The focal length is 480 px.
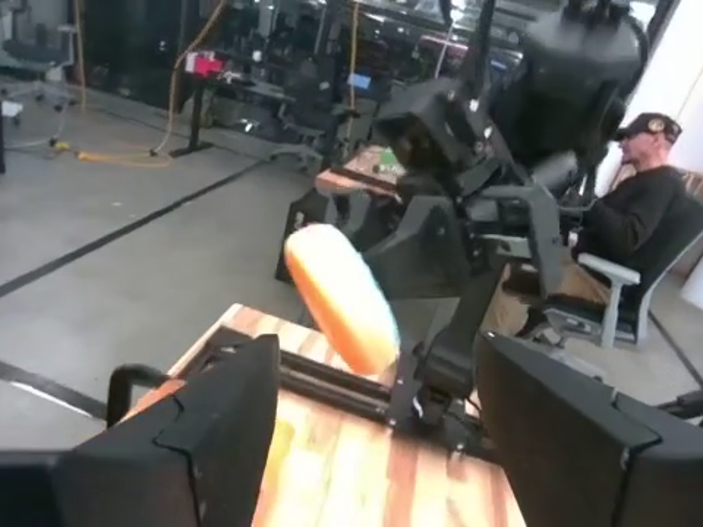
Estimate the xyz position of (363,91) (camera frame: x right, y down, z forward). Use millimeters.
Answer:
(120, -1694, 4693)

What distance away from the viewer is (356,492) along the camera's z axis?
0.623m

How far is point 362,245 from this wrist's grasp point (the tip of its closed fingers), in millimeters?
196

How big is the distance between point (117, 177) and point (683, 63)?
488.6 centimetres

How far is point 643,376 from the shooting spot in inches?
120.92

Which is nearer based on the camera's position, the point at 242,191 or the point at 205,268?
the point at 205,268

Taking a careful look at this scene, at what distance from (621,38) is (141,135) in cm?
552.7

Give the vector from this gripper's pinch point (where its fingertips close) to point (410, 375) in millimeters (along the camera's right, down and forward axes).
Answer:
(97, 177, 727)

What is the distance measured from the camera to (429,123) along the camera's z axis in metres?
0.274

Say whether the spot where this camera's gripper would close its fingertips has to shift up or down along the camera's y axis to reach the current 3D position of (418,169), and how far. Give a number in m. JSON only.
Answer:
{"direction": "up", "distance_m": 0.082}

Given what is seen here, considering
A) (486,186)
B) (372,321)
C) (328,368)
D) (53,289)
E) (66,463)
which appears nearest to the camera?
(66,463)

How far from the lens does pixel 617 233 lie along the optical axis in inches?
83.50

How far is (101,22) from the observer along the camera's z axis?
16.284 feet

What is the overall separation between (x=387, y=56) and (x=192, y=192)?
7.382ft

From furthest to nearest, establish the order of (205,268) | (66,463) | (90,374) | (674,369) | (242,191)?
(242,191)
(674,369)
(205,268)
(90,374)
(66,463)

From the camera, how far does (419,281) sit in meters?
0.269

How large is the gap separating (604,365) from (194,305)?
8.480 ft

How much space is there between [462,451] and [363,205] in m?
0.549

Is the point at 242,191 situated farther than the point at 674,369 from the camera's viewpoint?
Yes

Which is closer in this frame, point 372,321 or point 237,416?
point 237,416

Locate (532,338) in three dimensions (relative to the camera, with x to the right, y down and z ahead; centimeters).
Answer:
(105.4, 44.1, 278.5)

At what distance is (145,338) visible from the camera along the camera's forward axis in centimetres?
217.4

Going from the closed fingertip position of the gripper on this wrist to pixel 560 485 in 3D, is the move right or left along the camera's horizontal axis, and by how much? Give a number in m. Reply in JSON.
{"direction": "right", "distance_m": 0.025}

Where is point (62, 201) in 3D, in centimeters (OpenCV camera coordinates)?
(-201.3, -43.3, 323.6)

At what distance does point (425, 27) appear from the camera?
14.479ft

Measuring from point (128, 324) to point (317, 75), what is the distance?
132.71 inches

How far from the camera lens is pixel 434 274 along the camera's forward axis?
0.894 ft
